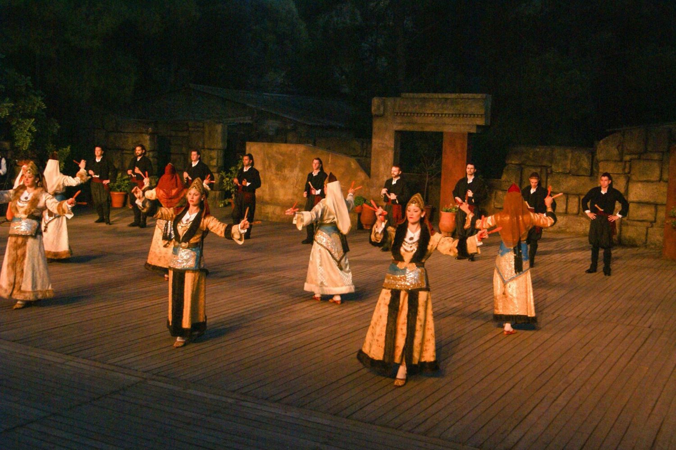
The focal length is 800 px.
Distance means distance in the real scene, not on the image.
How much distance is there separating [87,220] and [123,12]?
6.17 meters

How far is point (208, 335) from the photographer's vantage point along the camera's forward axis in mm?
8336

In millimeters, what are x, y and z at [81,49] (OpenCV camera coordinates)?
(-6611, -4541, 20531)

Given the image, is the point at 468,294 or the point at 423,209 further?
the point at 468,294

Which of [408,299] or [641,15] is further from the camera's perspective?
[641,15]

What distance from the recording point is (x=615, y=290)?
438 inches

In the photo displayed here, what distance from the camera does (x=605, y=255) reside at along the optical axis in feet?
40.4

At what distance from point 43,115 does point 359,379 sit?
1503cm

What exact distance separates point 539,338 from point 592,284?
136 inches

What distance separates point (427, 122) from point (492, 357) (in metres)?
8.96

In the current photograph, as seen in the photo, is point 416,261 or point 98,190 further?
point 98,190

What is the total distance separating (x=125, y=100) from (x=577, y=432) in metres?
18.7

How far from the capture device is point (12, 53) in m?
20.1

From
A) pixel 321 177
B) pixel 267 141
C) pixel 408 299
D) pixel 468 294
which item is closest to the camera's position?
pixel 408 299

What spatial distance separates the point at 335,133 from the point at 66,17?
9.20 m

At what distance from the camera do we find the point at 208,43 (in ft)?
108

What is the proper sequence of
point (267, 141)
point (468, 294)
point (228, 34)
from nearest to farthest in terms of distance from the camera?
1. point (468, 294)
2. point (267, 141)
3. point (228, 34)

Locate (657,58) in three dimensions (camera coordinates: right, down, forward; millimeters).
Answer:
(9544, -4991, 23781)

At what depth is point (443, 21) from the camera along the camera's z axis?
27.8 m

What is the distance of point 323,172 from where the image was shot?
15.0 m

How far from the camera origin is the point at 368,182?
1688 centimetres

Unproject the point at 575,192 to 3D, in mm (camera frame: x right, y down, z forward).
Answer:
(4907, -665, 16422)

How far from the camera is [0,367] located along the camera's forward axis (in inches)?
276
